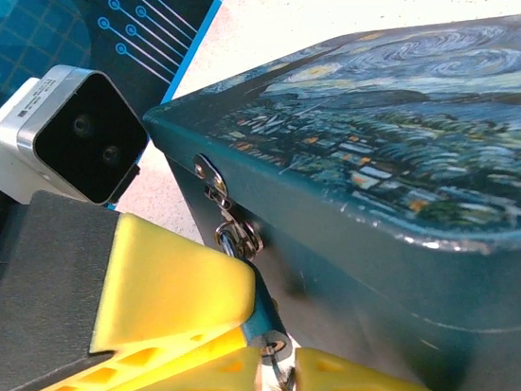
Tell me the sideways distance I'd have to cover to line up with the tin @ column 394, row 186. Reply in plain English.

Laterally, the tin @ column 394, row 186 lies away from the gripper tips by 1.9 centimetres right.

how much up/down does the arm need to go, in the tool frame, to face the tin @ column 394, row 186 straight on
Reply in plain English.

The up/down offset of the tin @ column 394, row 186 from the tool axis, in the tool frame, is 5.1 centimetres up.

